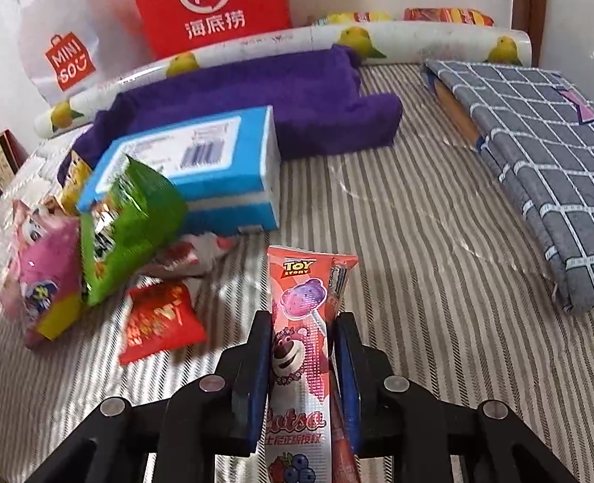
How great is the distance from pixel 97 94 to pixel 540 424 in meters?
0.640

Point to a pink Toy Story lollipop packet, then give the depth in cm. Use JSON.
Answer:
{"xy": [301, 355], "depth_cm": 9.6}

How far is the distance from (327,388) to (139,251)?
13.0cm

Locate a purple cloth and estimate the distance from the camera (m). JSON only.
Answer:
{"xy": [244, 101], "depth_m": 0.378}

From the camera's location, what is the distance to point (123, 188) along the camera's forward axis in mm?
160

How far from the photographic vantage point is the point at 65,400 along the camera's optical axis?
0.553 ft

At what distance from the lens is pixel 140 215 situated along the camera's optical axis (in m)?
0.162

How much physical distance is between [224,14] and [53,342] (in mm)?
468

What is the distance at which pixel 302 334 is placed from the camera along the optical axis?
0.101 metres

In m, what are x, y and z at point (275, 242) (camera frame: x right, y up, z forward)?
(-0.016, -0.001, 0.233)

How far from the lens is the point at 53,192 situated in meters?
0.344

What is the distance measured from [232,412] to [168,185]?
0.481ft

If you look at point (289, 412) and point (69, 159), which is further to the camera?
point (69, 159)

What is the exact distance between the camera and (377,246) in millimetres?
217

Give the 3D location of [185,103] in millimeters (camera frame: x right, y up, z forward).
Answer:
(-156, 190, 408)

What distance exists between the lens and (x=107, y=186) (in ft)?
0.704

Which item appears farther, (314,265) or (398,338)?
(398,338)

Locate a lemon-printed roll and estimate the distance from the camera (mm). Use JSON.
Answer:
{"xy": [298, 41], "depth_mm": 388}

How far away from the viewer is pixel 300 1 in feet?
1.548

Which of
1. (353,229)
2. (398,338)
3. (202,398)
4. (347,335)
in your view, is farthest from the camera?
(353,229)
